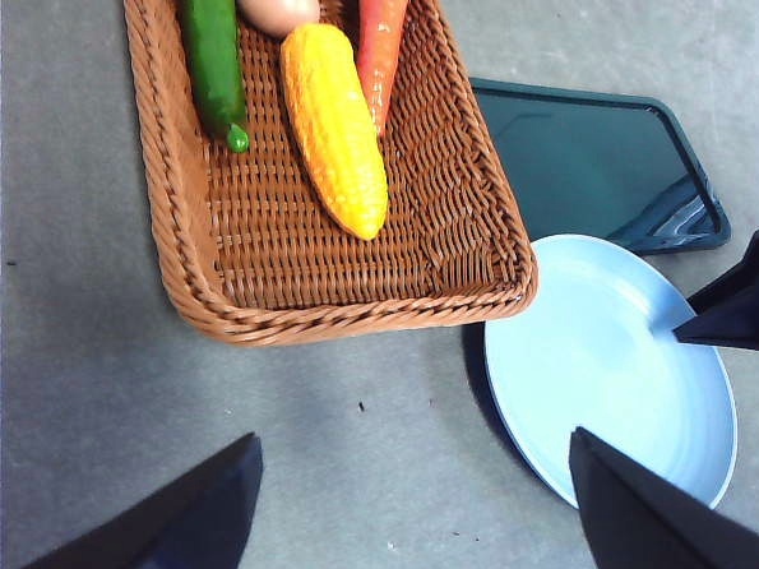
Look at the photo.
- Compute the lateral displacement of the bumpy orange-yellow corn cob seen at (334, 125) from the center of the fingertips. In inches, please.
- left by 1.9 inches
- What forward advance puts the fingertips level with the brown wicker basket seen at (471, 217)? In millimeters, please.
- 243 millimeters
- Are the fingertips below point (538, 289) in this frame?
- yes
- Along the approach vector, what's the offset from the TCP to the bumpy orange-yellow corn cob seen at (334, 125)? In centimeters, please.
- 23.3 centimeters
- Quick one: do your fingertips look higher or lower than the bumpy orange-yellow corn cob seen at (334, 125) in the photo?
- lower
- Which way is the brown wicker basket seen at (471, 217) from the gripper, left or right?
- right
